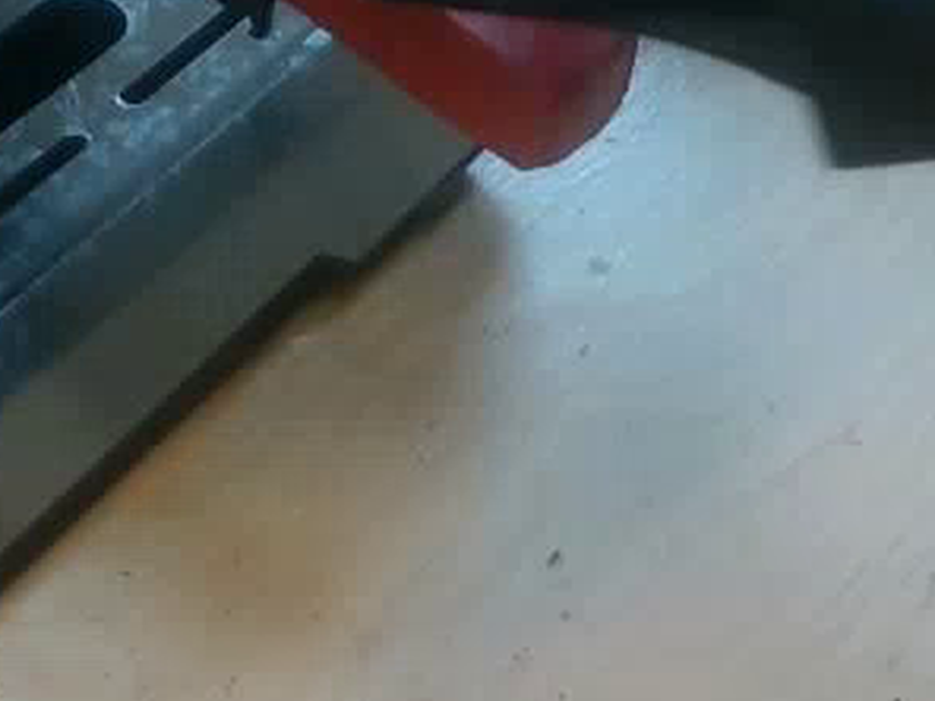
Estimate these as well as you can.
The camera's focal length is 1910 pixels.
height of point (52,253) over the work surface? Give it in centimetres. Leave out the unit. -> 5.5
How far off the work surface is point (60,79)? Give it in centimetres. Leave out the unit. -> 5.1
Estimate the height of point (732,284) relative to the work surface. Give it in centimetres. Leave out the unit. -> 0.0
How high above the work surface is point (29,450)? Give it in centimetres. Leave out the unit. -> 3.7
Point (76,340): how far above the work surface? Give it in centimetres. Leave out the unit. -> 4.8
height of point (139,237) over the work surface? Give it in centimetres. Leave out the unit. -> 5.3
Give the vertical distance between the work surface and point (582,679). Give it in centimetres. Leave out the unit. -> 0.0
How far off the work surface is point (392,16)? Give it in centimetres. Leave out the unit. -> 14.7
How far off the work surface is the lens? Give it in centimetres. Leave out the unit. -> 30.4
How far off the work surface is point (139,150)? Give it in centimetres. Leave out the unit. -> 5.7
